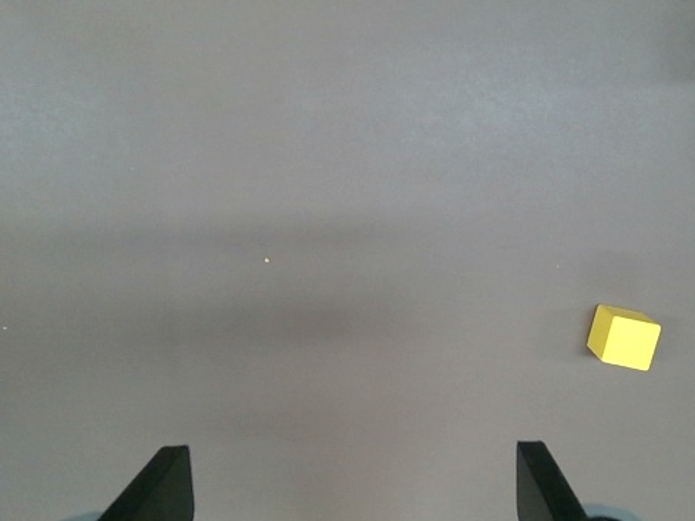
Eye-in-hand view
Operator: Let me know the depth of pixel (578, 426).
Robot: Somewhere near 23.6 inches.
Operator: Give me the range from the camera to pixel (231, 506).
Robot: Maybe 26.2 inches.
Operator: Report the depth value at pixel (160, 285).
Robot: Estimated at 24.6 inches.
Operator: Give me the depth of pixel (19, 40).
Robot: Around 23.3 inches.
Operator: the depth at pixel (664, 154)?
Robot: The depth is 21.1 inches.
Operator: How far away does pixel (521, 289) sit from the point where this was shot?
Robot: It's about 22.8 inches away.
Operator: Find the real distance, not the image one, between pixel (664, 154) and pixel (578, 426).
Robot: Roughly 12.1 inches in a straight line.
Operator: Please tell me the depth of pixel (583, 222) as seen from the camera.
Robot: Estimated at 22.0 inches.
